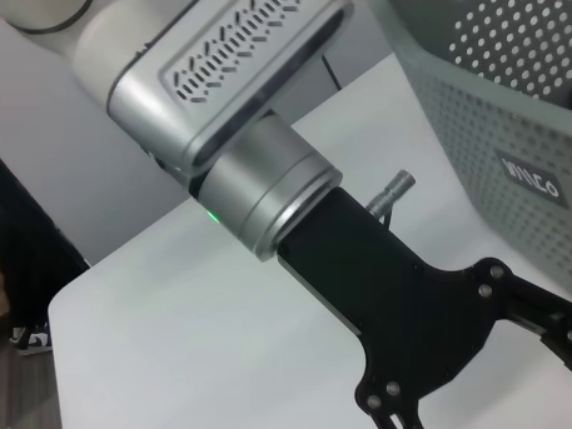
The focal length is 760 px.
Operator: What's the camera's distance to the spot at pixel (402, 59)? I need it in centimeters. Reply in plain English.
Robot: Close to 43.7cm.
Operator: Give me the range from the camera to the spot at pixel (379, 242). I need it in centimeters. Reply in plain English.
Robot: 33.9cm from the camera.
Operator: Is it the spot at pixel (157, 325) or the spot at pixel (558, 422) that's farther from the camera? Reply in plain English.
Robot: It would be the spot at pixel (157, 325).
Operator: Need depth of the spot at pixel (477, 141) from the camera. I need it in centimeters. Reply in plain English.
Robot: Looks like 41.8cm.
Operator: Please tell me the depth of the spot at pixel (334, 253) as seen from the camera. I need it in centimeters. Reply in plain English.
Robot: About 34.1cm.
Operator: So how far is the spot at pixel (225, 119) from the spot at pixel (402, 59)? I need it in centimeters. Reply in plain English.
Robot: Just about 15.8cm.
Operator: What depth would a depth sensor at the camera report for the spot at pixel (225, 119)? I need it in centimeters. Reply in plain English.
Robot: The spot at pixel (225, 119) sits about 31.5cm away.
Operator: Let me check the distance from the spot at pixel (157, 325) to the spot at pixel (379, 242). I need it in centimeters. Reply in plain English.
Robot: My estimate is 37.4cm.
